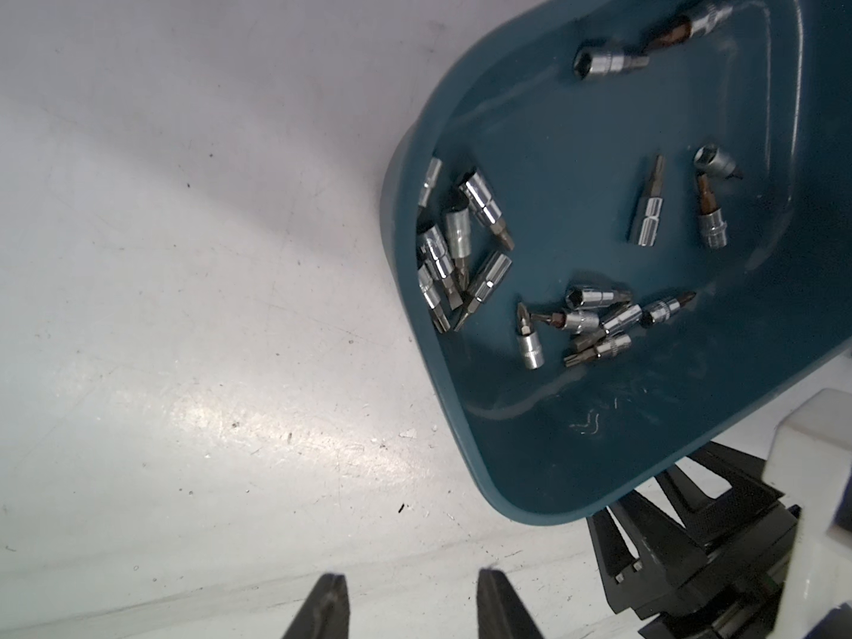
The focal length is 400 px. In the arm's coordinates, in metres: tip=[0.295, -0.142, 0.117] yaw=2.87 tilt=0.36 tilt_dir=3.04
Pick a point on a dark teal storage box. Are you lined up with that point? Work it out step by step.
Dark teal storage box: pixel (817, 85)
Where the gripper would land: (312, 386)
Offset right in the image: about 0.248 m
Offset up in the image: about 0.120 m
Image right, in the arm's axes = (cos(yaw), sin(yaw)) = (cos(2.87), sin(2.87)) = (-0.963, 0.268)
Image up, in the arm's axes = (-sin(yaw), cos(yaw)) = (-0.268, -0.963)
Move = offset right * image right + offset up * image up = 0.248 * (-0.963, 0.268) + 0.120 * (-0.268, -0.963) = (-0.271, -0.049) m
Target = tip + move = (0.295, -0.142) + (-0.271, -0.049) = (0.024, -0.191) m
Distance to move = sqrt((-0.271)^2 + (-0.049)^2) = 0.275 m
Lined up (within 0.02 m)? 0.275 >= 0.02, so no
